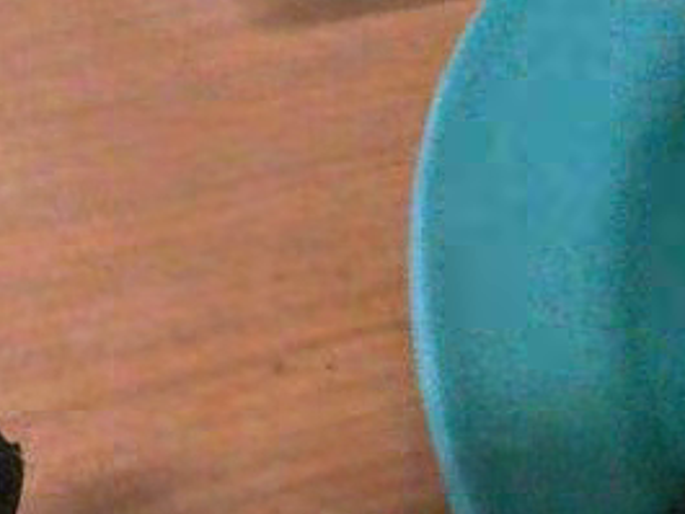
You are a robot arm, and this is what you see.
**what depth is the teal plate near <590, 342> at
Use centimeters. Format: JSON**
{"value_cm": 11.2}

**what depth is point <492, 257> at
Use centimeters. Format: JSON**
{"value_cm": 11.7}

**what depth is point <89, 1> at
Use centimeters. Format: JSON**
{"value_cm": 20.4}

**what depth is point <396, 497> at
Use centimeters. Format: JSON**
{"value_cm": 12.6}

